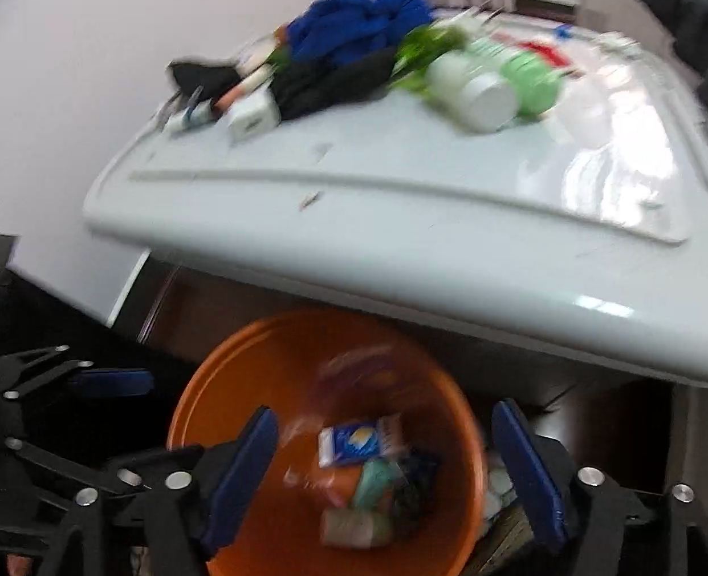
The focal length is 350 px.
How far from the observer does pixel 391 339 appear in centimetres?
23.4

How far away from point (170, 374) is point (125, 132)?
1.692 ft

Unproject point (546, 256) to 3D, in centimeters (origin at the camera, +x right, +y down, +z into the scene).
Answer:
(9.2, -1.7, 15.0)

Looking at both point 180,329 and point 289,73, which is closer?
point 289,73

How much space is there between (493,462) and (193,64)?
2.036ft

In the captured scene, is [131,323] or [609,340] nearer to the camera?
[609,340]

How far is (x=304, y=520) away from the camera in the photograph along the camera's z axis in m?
0.36

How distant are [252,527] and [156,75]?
82.1 centimetres

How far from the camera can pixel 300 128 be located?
0.26 metres

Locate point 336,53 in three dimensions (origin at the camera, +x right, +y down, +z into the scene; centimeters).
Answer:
(-2.2, -22.5, 28.3)

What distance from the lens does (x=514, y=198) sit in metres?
0.17

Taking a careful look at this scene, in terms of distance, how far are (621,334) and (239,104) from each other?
0.33 meters

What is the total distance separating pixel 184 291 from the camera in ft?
2.36

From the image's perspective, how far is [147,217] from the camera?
0.25m

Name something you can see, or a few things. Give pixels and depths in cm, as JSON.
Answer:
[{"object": "green bottle", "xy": [534, 80], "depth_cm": 18.3}, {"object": "white jar", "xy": [480, 92], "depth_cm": 18.3}]

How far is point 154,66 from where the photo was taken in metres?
0.55

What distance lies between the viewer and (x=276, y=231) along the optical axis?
19.9cm

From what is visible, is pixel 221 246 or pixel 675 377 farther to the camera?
pixel 221 246
